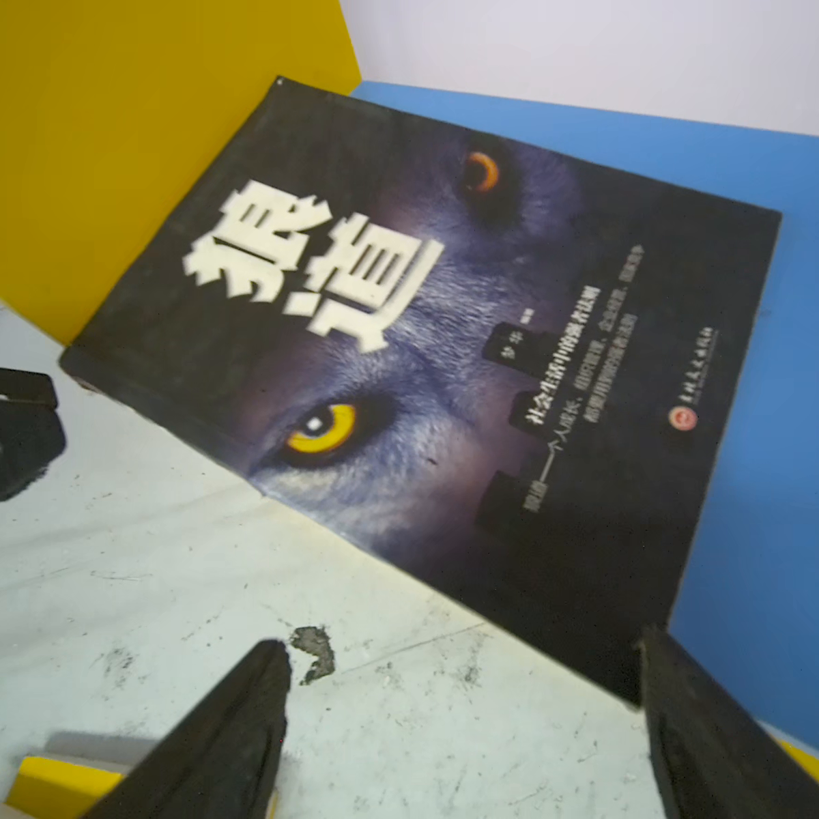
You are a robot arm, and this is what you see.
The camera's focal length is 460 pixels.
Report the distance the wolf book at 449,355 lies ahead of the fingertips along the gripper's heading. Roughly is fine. Around 7 centimetres
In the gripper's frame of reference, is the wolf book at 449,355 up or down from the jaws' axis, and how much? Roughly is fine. 3 centimetres up
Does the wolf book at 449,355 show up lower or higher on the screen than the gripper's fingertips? Higher
